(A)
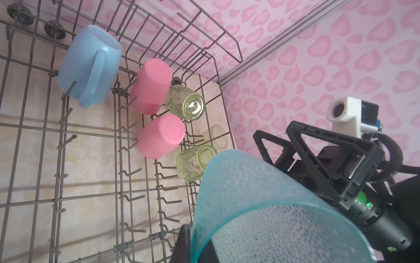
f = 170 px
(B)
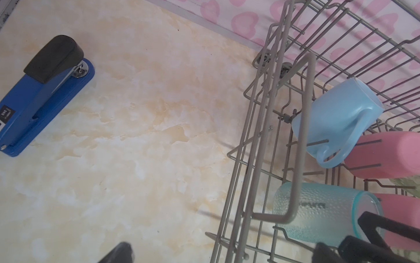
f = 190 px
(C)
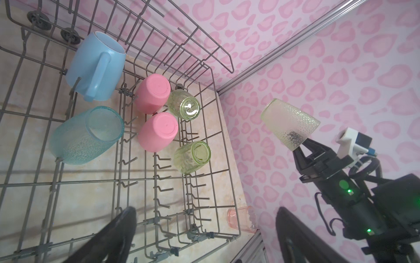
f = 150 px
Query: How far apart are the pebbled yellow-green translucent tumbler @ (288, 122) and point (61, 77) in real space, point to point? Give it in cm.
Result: roughly 51.0 centimetres
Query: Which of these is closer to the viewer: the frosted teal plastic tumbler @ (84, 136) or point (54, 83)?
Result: the frosted teal plastic tumbler @ (84, 136)
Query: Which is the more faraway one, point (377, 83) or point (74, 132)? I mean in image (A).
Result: point (377, 83)
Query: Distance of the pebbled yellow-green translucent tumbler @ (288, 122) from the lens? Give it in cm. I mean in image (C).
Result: roughly 31.3 centimetres
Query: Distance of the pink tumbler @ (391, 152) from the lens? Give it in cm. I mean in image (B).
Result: roughly 27.6 centimetres
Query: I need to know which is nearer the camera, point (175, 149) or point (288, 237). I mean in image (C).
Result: point (288, 237)
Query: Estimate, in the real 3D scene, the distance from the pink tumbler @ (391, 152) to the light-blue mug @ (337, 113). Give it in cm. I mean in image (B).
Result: roughly 11.2 centimetres
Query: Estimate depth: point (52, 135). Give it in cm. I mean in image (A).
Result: roughly 28.6 centimetres
